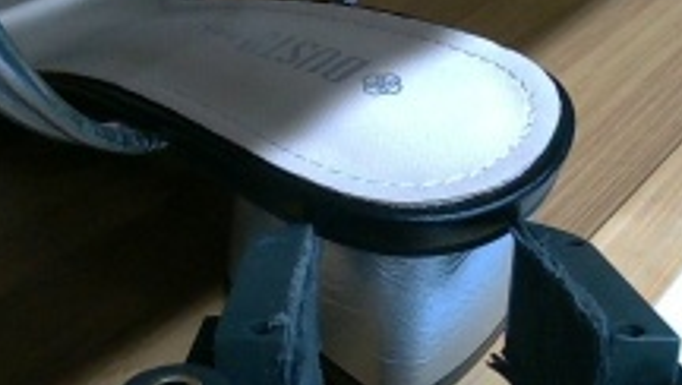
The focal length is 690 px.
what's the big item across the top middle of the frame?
It's a sandal with a chunky heel.
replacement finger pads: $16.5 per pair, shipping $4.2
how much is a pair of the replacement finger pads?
A pair costs $16.5.
So which is further, the sandal at [317, 93] or the point at [642, 86]?
The point at [642, 86].
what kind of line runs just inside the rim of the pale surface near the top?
A dashed line of stitching follows the rim.
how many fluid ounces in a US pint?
There are 16 US fluid ounces in a US pint.
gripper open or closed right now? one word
Open
So how much further back is the point at [636, 178] than the point at [554, 149], then (metres)?
Approximately 0.073 m.
Estimate the camera's range to the point at [573, 39]. (in metres)
Approximately 0.233 m.
